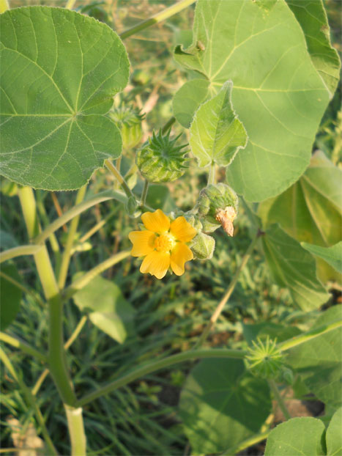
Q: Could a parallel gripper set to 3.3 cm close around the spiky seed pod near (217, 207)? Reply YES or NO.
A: YES
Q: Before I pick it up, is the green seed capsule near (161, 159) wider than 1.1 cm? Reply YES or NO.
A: YES
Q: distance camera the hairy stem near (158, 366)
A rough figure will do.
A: Maybe 35 cm.
